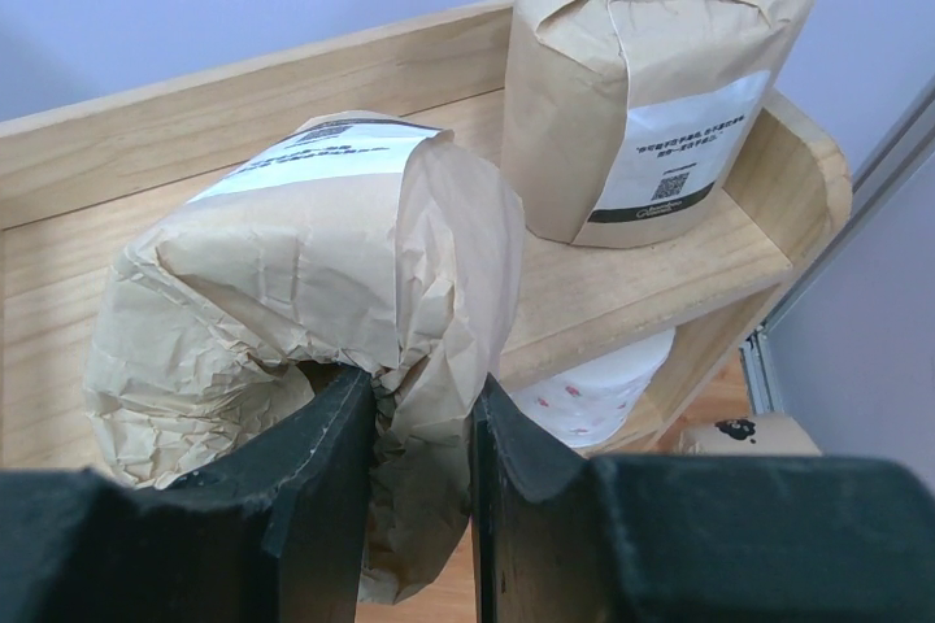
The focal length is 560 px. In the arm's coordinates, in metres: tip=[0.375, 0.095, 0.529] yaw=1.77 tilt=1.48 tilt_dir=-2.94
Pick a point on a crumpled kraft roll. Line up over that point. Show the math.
Crumpled kraft roll: pixel (299, 260)
Going straight down, the gripper lands at: (420, 375)
Offset right in the picture ~ -0.024 m
Offset up in the picture ~ 0.005 m
Picture right, in the arm's axes = (cos(yaw), sin(yaw)) = (cos(1.77), sin(1.77)) = (-0.198, 0.980)
Picture up, in the arm's axes = (-sin(yaw), cos(yaw)) = (-0.980, -0.198)
Move = offset right * picture right + offset up * picture up = -0.024 * (-0.198, 0.980) + 0.005 * (-0.980, -0.198) = (0.000, -0.025) m
Target = tip + move = (0.375, 0.095) + (0.000, -0.025) = (0.375, 0.070) m
Length of the move = sqrt(0.000**2 + (-0.025)**2) = 0.025 m
Lined up to begin with (within 0.02 m)? 0.025 >= 0.02, so no
